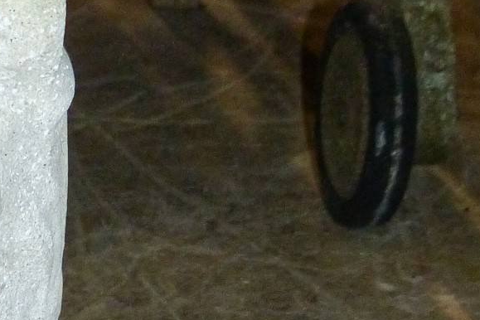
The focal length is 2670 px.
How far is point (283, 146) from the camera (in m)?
1.926
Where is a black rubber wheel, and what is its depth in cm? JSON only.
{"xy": [365, 116], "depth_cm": 175.9}
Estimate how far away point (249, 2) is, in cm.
223.0
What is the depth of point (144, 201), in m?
1.840
